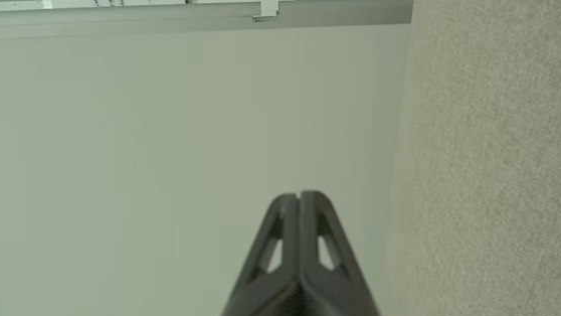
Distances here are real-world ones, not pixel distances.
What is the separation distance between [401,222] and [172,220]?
51.1 cm

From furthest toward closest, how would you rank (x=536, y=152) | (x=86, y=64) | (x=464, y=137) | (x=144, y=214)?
(x=144, y=214)
(x=86, y=64)
(x=464, y=137)
(x=536, y=152)

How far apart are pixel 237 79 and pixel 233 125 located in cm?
7.7

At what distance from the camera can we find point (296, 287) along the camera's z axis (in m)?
0.077

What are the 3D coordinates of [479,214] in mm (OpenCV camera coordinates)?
(113, 33, 280)

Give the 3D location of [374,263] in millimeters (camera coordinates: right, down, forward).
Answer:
(175, 198, 924)

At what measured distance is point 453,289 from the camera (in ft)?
1.047

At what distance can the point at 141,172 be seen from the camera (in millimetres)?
809

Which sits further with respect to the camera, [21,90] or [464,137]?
[21,90]

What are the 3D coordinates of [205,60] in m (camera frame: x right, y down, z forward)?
(-0.111, -0.142, 0.727)

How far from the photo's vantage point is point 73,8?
0.676m

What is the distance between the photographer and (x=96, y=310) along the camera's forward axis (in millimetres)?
952

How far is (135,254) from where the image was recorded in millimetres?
889

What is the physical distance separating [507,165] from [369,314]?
0.670 feet

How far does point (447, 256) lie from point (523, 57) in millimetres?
149

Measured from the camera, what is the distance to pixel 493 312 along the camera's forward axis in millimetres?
266

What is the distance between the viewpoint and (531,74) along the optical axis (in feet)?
0.739

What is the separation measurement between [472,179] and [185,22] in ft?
1.689

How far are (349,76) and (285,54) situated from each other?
0.104 meters

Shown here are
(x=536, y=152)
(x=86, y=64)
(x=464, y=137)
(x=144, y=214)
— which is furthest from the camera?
(x=144, y=214)

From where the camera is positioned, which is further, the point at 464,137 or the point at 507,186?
the point at 464,137

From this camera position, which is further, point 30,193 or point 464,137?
point 30,193

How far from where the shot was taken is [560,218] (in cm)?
20.6
